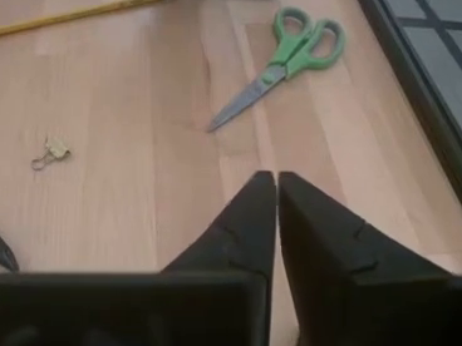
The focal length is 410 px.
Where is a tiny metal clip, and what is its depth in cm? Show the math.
Pixel: (57, 153)
Endpoints: (43, 168), (61, 142)
Size in the image = sqrt((61 - 43)^2 + (168 - 142)^2) = 32 px
Real size: about 2.1 cm
Distance = focal length * real size / size in the image = 410 * 2.1 / 32 = 26.9 cm
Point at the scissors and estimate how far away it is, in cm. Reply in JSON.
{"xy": [294, 59], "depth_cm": 37.9}
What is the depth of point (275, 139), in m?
0.328
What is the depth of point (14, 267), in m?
0.231
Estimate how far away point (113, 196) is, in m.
0.272
